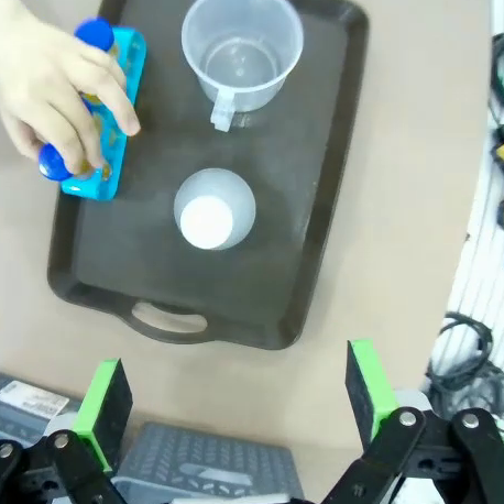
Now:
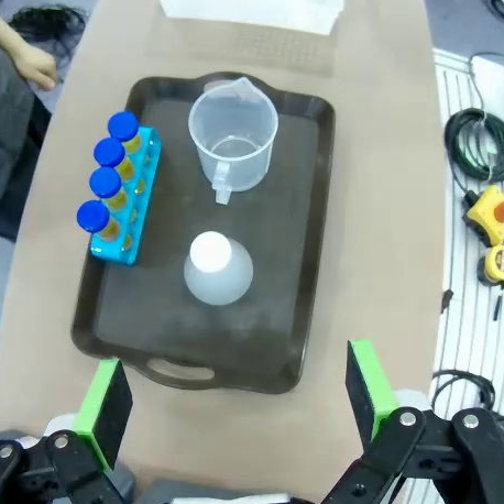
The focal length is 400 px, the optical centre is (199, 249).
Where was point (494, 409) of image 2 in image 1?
[489, 359]
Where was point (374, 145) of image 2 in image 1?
[412, 67]
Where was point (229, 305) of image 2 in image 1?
[227, 250]
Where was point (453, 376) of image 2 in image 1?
[455, 321]
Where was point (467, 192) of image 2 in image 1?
[500, 125]
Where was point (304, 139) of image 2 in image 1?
[328, 48]
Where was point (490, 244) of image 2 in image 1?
out of view
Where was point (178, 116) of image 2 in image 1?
[171, 9]
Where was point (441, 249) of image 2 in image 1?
[471, 201]
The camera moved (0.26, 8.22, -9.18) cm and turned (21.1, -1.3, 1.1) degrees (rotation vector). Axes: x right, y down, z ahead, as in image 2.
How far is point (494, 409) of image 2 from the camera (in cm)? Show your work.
In image 1: (489, 359)
Lens distortion: too large to triangulate
Depth by eye ≈ 53.7 cm
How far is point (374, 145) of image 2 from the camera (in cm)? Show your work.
In image 1: (412, 67)
Lens distortion: too large to triangulate
Depth by eye ≈ 51.5 cm
